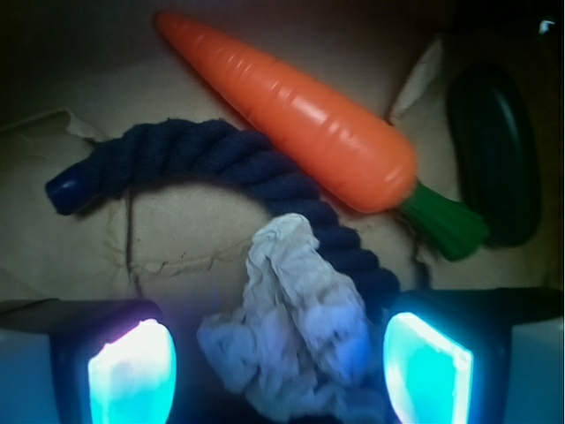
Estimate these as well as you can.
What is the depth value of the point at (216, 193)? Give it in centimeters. about 10.5 cm
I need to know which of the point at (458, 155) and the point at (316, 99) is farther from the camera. the point at (458, 155)
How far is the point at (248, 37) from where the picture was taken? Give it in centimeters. about 10.4 cm
